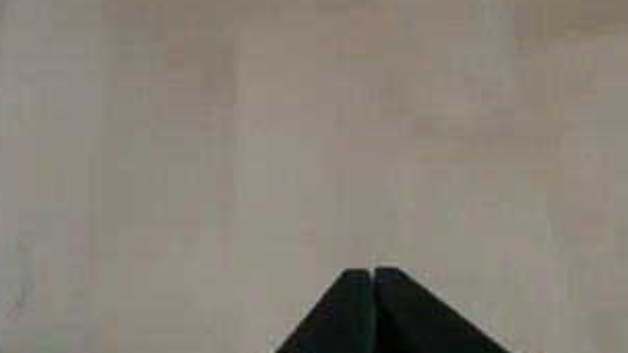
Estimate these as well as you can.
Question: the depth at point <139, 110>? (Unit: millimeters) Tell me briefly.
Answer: In camera coordinates, point <139, 110> has a depth of 226mm.

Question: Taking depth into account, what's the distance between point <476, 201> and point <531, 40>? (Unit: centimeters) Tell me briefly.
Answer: A string stretched from point <476, 201> to point <531, 40> would measure 6.4cm.

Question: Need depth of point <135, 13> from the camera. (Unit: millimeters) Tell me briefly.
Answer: Looking through the camera, point <135, 13> is about 248mm away.

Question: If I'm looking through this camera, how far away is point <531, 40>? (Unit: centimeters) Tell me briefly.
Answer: From where the picture was taken, point <531, 40> is about 22.6cm away.

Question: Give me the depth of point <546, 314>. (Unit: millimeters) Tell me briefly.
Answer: Point <546, 314> lies at roughly 180mm from the camera.

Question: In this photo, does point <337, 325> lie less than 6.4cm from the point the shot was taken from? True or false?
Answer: False.

